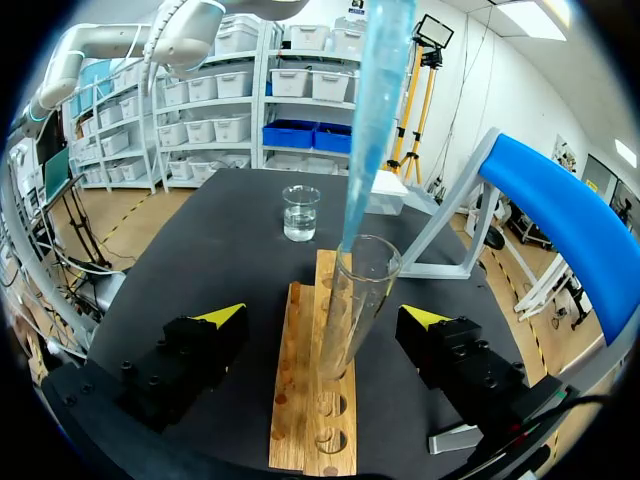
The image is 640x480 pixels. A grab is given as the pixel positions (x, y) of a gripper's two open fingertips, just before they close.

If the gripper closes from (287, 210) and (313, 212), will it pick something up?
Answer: No

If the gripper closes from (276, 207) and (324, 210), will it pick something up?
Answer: Yes

